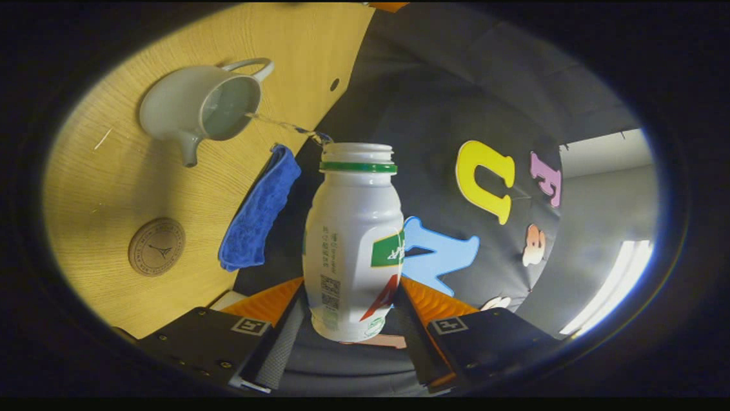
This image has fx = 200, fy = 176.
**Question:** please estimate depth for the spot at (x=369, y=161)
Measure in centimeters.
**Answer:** I'd say 9.1 cm.

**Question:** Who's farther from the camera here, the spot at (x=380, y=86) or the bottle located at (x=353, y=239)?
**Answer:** The spot at (x=380, y=86) is further.

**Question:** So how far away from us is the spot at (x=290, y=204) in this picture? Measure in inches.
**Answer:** Close to 18.1 in.

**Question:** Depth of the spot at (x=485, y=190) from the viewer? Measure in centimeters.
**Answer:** Estimated at 53.6 cm.

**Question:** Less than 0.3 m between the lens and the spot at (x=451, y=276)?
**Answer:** no

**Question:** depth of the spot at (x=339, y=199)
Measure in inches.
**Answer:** About 3.7 in.

